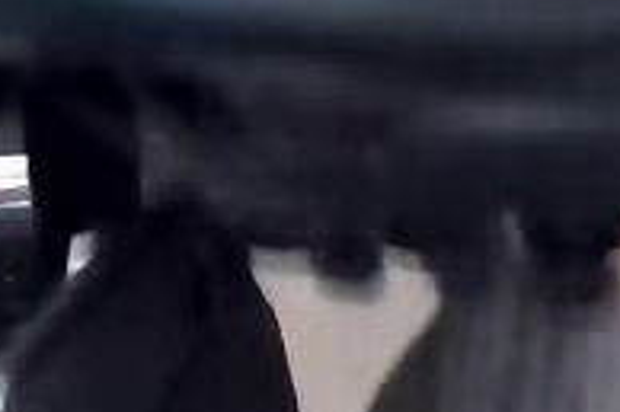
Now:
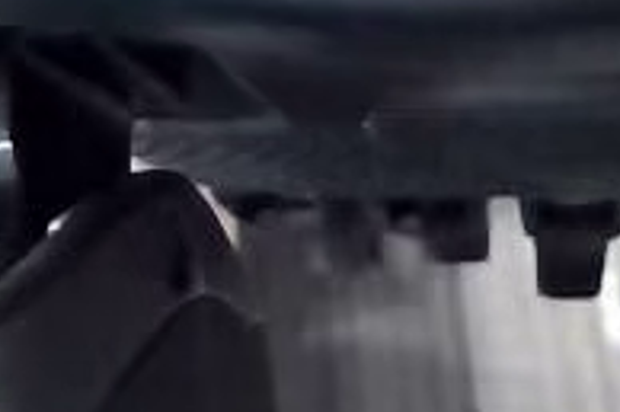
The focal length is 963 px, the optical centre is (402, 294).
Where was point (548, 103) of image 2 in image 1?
on the gripper
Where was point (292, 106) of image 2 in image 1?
on the gripper
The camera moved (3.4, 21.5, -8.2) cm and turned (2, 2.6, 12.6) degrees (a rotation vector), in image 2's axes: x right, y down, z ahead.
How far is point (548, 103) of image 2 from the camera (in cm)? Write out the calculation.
Match in image 1: it moves with the camera, so can't triangulate
Depth ≈ 6.4 cm
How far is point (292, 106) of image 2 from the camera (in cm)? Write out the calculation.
Match in image 1: it moves with the camera, so can't triangulate
Depth ≈ 6.7 cm
